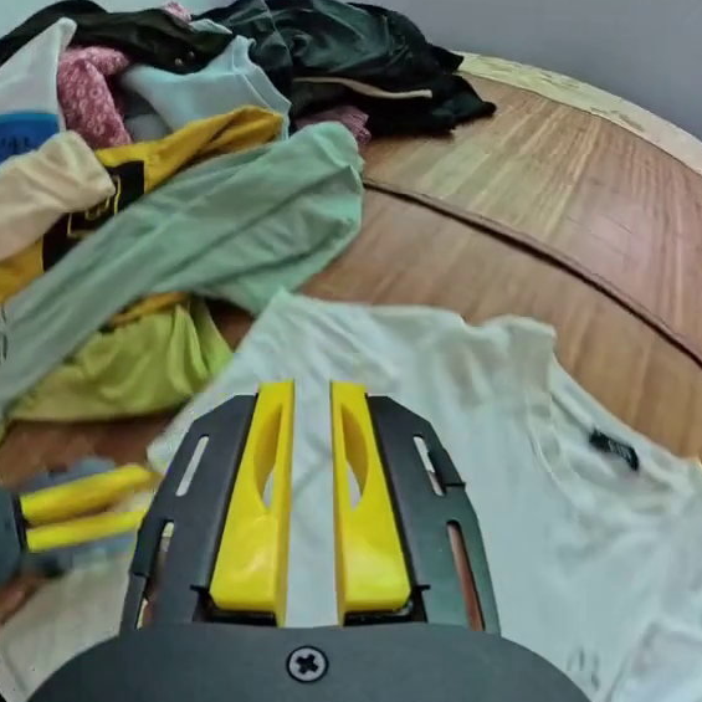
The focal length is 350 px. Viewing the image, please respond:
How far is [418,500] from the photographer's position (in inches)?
2.92

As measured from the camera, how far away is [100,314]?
0.957ft

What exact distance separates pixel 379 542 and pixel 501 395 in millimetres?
253

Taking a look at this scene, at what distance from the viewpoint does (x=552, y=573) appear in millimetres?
206

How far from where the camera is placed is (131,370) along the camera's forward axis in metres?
0.297

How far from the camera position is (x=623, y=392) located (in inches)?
10.92

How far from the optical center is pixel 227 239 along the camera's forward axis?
1.119 feet

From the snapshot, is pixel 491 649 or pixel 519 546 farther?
pixel 519 546

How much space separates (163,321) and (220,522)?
0.304 metres

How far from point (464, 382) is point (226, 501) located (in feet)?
0.847

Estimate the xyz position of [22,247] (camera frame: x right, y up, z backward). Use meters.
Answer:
(-0.323, 0.120, -0.244)

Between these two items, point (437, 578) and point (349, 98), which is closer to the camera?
point (437, 578)

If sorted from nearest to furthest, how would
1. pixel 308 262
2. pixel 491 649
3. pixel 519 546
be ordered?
pixel 491 649
pixel 519 546
pixel 308 262

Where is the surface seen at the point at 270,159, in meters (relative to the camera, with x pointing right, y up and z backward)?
(-0.081, 0.208, -0.341)

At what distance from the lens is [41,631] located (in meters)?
0.166

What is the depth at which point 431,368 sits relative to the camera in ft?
0.999

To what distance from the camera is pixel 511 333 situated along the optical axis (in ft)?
1.036

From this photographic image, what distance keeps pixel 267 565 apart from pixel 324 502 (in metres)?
0.195

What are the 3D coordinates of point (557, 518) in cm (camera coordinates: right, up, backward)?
(16.7, -12.4, -22.8)

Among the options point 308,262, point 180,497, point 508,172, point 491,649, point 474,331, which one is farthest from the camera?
point 508,172

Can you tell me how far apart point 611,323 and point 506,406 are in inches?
6.66

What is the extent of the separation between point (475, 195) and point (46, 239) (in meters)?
0.504

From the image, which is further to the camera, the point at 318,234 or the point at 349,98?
the point at 349,98
